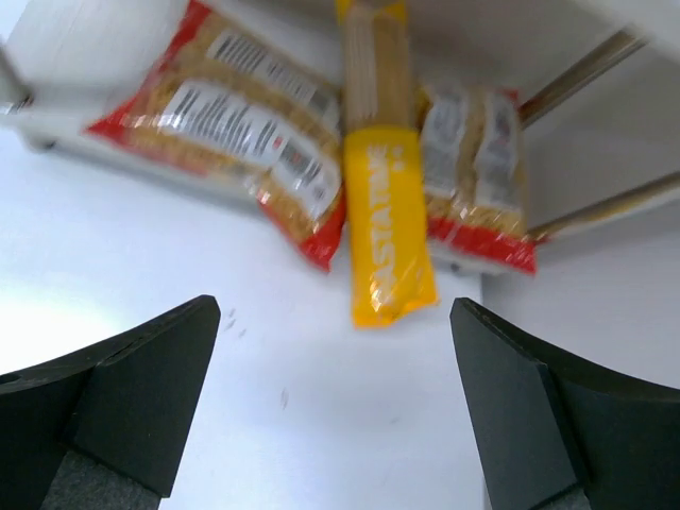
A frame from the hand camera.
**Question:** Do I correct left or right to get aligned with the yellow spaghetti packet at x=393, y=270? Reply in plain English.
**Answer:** Compared with the jaws, the yellow spaghetti packet at x=393, y=270 is off to the right.

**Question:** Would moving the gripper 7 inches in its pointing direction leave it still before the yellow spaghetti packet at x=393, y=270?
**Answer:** no

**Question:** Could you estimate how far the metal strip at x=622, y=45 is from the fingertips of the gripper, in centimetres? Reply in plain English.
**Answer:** The straight-line distance between the gripper tips and the metal strip at x=622, y=45 is 37.4 centimetres.

